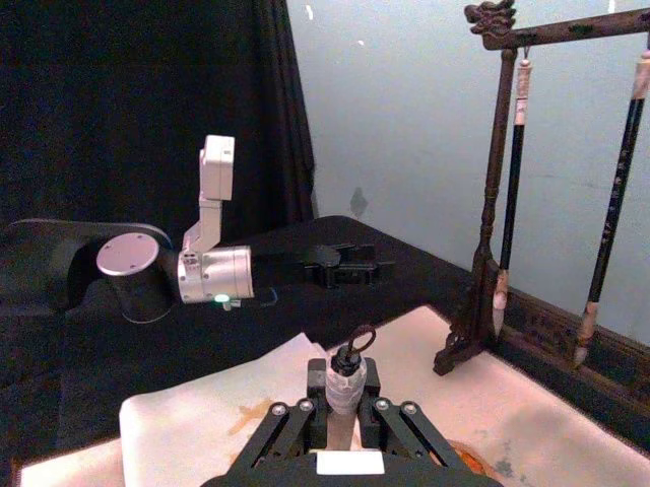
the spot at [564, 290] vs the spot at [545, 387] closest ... the spot at [545, 387]
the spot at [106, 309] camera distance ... 65.5 cm
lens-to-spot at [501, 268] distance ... 38.8 cm
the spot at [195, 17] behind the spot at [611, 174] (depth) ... 40.3 cm
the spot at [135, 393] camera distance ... 46.6 cm
